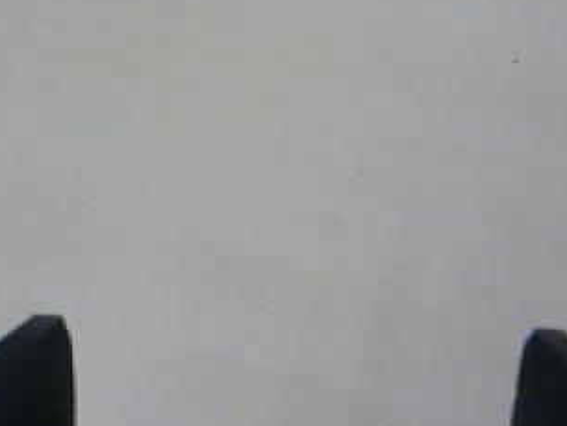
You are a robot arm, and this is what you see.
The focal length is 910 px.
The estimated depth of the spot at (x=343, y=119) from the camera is fifteen inches.
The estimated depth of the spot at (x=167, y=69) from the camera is fifteen inches.
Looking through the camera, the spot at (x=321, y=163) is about fifteen inches away.
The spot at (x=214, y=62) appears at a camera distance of fifteen inches.
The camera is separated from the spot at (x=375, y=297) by fourteen inches.
